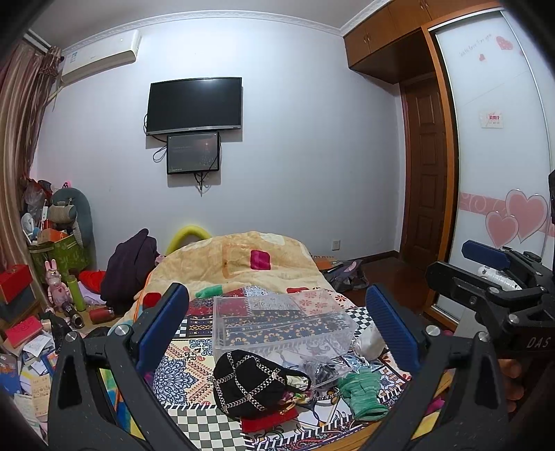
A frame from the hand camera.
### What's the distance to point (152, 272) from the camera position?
77.5 centimeters

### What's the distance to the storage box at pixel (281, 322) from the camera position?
46.4 centimeters

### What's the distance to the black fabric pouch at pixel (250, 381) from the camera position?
22.3 centimeters

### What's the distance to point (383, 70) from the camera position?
157.3 centimeters

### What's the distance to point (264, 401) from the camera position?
20.4 centimeters

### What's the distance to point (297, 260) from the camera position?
94.0 centimeters

